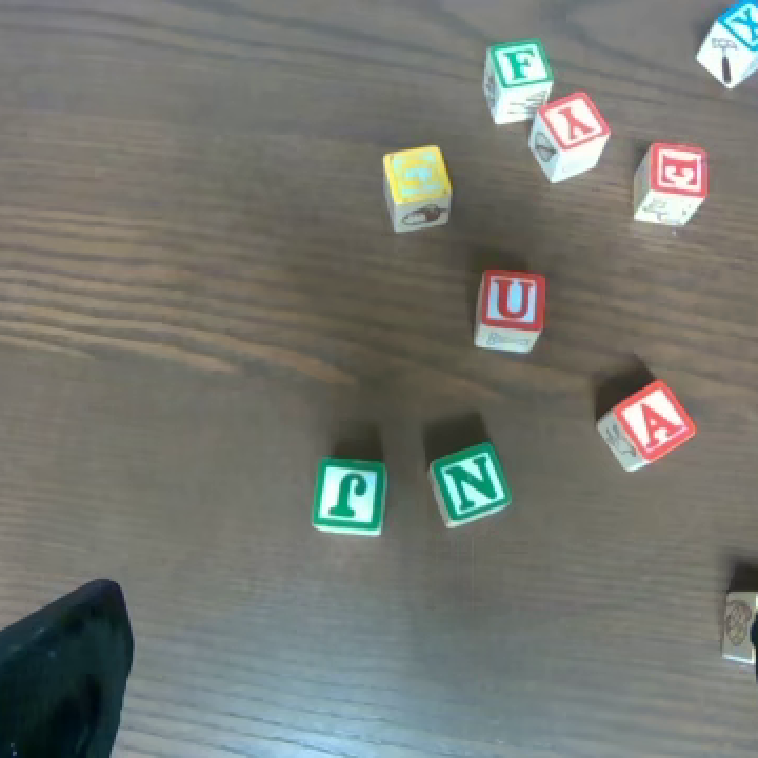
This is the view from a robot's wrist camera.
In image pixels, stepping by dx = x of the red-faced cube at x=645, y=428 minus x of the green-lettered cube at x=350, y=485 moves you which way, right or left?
right
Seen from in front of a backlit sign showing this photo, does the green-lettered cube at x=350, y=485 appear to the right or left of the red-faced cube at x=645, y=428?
left
